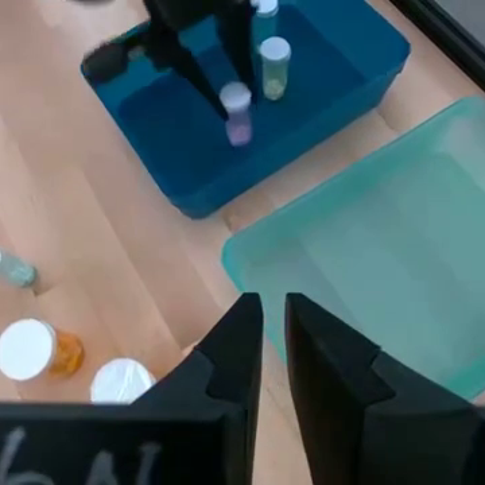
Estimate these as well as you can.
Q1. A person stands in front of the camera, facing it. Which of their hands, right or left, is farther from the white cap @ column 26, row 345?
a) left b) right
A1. a)

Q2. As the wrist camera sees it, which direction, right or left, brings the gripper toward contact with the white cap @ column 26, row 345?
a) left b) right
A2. a)

